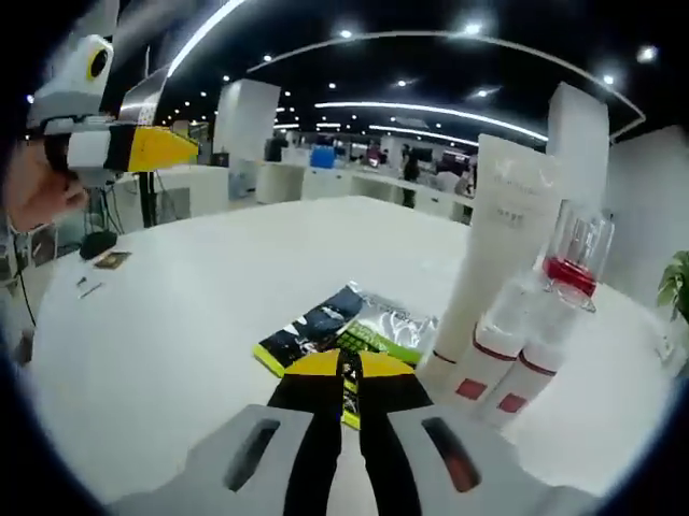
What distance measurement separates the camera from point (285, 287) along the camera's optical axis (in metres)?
0.289

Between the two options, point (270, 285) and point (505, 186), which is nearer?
point (505, 186)

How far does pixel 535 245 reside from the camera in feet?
0.307

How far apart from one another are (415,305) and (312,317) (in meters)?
0.139

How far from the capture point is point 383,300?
28.6 centimetres

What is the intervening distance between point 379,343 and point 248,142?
4.738m

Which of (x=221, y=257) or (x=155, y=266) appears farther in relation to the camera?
(x=221, y=257)

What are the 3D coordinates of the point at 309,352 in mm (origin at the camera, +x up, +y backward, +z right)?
(-86, -183, -34)

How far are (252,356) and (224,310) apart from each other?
0.254 feet

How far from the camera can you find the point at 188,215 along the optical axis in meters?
1.599

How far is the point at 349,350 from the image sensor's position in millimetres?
189

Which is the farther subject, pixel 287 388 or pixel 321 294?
pixel 321 294

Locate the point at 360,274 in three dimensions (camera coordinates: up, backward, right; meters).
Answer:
(-0.033, -0.352, 0.018)

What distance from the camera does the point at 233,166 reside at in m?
3.774

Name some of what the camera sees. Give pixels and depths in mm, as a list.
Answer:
- tall white tube (504, 231): 103 mm
- white table (183, 323): 187 mm

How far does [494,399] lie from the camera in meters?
0.093

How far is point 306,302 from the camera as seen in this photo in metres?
0.270

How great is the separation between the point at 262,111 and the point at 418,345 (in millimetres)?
5018
